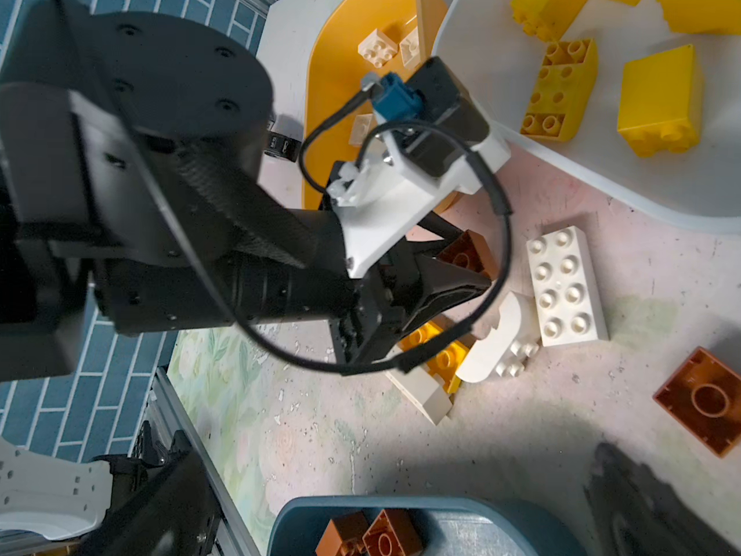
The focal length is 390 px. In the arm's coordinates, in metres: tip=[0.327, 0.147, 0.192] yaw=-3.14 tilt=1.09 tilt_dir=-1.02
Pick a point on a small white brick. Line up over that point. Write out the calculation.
Small white brick: pixel (568, 303)
Going straight down, the gripper lands at: (619, 435)
Offset right in the picture: about -0.007 m
Offset up in the picture: about 0.066 m
Picture right, in the arm's axes = (cos(yaw), sin(yaw)) = (cos(-3.14), sin(-3.14)) = (-1.000, -0.002)
Picture up, in the arm's axes = (-sin(yaw), cos(yaw)) = (0.002, -1.000)
Move = offset right * picture right + offset up * picture up = -0.007 * (-1.000, -0.002) + 0.066 * (0.002, -1.000) = (0.007, -0.066) m
Target = tip + move = (0.327, 0.147) + (0.007, -0.066) = (0.334, 0.081) m
Distance to move = sqrt(0.007^2 + (-0.066)^2) = 0.066 m
Lined up before the move (within 0.02 m)? 0.066 >= 0.02, so no
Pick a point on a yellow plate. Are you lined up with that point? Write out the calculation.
Yellow plate: pixel (394, 3)
Going straight down, the gripper lands at: (619, 435)
Offset right in the picture: about -0.117 m
Offset up in the picture: about 0.373 m
Picture right, in the arm's axes = (cos(yaw), sin(yaw)) = (cos(-3.14), sin(-3.14)) = (-1.000, -0.002)
Picture up, in the arm's axes = (-sin(yaw), cos(yaw)) = (0.002, -1.000)
Move = offset right * picture right + offset up * picture up = -0.117 * (-1.000, -0.002) + 0.373 * (0.002, -1.000) = (0.118, -0.373) m
Target = tip + move = (0.327, 0.147) + (0.118, -0.373) = (0.445, -0.226) m
Distance to move = sqrt(0.118^2 + (-0.373)^2) = 0.391 m
Lined up (within 0.02 m)? 0.391 >= 0.02, so no
